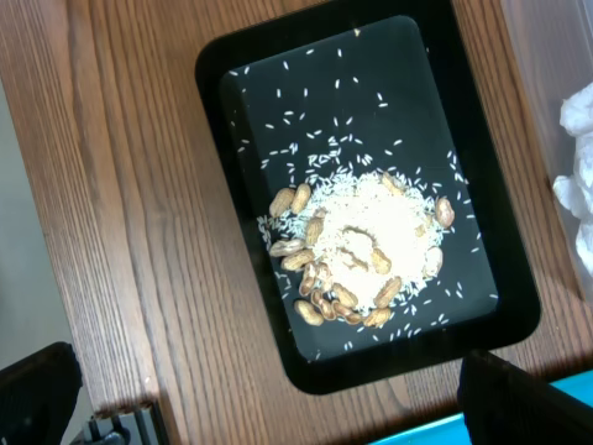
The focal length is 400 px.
what is distance of the spot at (278, 381) to the camera
Report lengths in cm. Answer: 33.3 cm
Estimate depth: the spot at (214, 241). Report lengths in cm. Answer: 33.0 cm
how far the spot at (378, 93) from the spot at (256, 271)
Report lengths in cm. Answer: 17.1 cm
From this vantage point, how far off is the spot at (418, 249), in cm? Answer: 32.1 cm
What's the distance from my viewpoint to the spot at (376, 58), in cm? Answer: 32.3 cm
distance camera the spot at (182, 25)
Report lengths in cm. Answer: 32.3 cm
Taking depth into account, what's the distance between the spot at (376, 58) and the spot at (214, 241), in cm? Answer: 19.6 cm
